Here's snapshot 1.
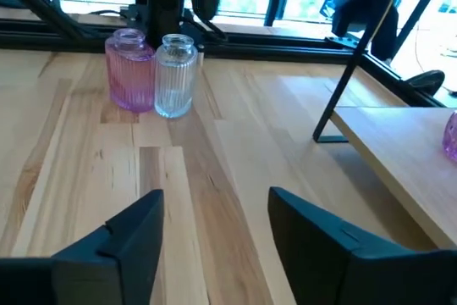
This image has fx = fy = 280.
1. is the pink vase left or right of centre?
left
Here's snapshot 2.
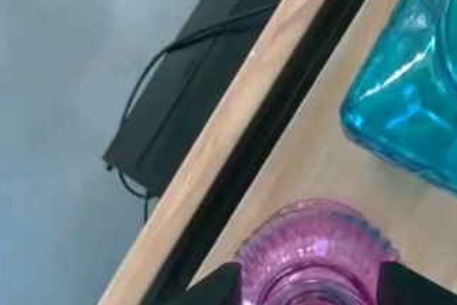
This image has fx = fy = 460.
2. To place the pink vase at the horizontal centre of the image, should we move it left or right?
left
